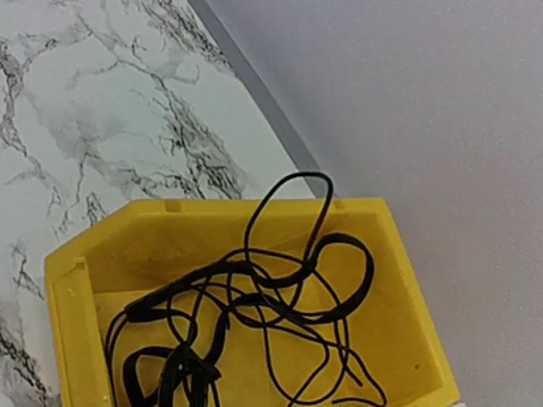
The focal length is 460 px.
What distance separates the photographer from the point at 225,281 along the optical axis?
251mm

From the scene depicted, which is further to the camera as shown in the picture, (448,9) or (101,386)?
(448,9)

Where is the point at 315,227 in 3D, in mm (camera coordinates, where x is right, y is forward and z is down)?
(23, 232, 12)

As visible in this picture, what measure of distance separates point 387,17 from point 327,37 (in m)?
0.060

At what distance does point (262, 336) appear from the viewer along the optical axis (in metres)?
0.262

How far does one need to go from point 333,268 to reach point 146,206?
0.123m

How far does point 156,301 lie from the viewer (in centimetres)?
22.7

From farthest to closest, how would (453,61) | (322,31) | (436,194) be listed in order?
(322,31)
(436,194)
(453,61)

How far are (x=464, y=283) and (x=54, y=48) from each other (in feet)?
1.148

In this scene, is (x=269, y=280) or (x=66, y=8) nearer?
(x=269, y=280)

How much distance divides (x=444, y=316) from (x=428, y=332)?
0.103 m

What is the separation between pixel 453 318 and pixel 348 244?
120 millimetres

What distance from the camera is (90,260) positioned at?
199mm

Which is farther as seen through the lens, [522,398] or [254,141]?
[254,141]

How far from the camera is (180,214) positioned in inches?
7.62

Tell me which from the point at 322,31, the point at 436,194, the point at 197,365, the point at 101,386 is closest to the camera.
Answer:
the point at 101,386

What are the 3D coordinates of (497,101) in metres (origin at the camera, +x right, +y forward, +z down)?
(0.136, 0.247, -0.060)

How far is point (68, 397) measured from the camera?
6.70 inches

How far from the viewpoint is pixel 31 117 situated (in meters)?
0.275

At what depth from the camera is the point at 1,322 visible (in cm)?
20.2

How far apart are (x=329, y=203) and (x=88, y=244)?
4.70 inches

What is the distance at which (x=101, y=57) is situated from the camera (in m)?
0.333

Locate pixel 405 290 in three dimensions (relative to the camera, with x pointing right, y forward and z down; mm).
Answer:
(70, 228, 45)
